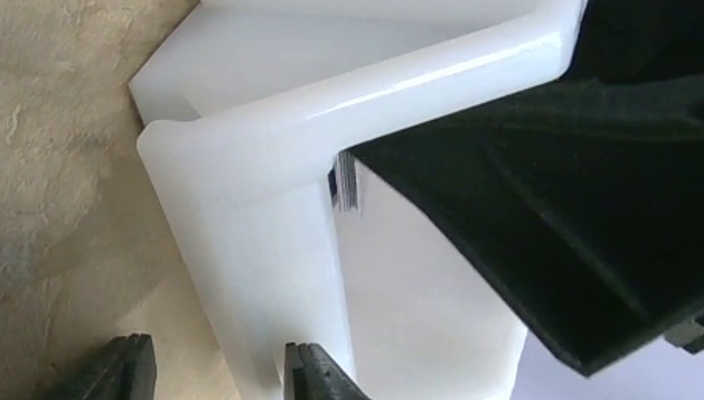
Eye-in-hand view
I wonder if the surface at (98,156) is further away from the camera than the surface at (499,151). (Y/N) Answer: N
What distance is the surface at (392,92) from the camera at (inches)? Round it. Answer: In camera coordinates, the surface at (392,92) has a depth of 4 inches.
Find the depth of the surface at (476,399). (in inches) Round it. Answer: From the viewpoint of this photo, the surface at (476,399) is 8 inches away.
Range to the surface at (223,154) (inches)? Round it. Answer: The camera sees the surface at (223,154) at a depth of 4 inches.
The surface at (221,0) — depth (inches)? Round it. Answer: The depth of the surface at (221,0) is 6 inches.
